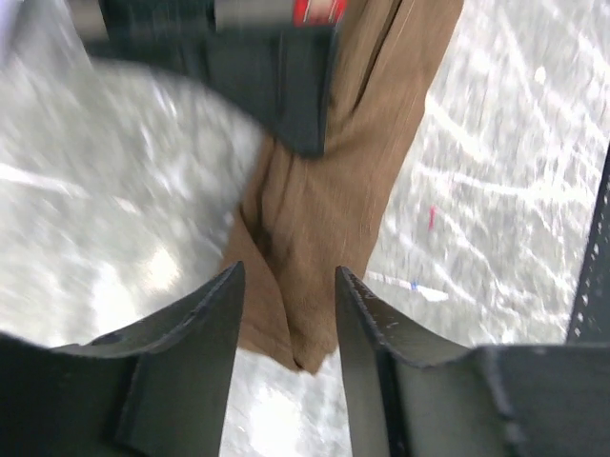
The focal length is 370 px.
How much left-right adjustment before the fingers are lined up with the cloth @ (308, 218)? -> 0.8 centimeters right.
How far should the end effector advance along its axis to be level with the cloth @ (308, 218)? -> Approx. 6.1 centimeters.
